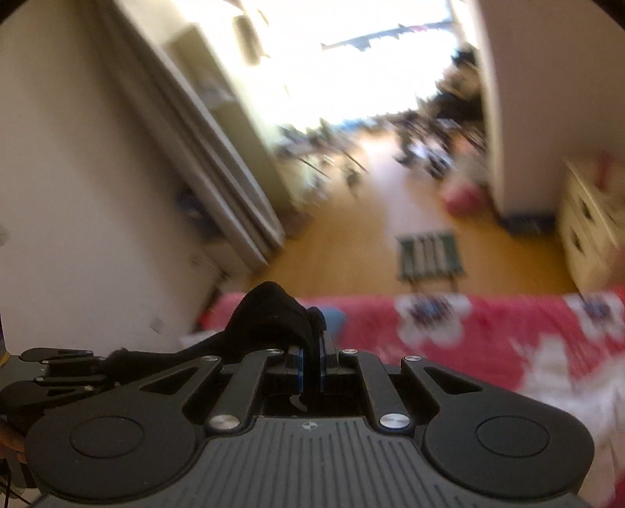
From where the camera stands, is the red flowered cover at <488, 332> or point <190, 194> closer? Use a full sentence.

Between the red flowered cover at <488, 332> and point <190, 194>, the lens is nearest to the red flowered cover at <488, 332>.

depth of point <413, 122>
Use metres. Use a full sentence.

From the lens, point <413, 122> is about 1.947 metres away.

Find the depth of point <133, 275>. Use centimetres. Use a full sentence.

The camera is separated from point <133, 275> by 134.3 centimetres.

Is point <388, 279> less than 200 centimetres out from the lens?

yes

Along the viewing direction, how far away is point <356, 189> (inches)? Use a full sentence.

Point <356, 189> appears at a camera distance of 90.1 inches.

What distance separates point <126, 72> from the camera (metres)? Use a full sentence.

The estimated depth of point <126, 72> from the camera is 1.071 metres.

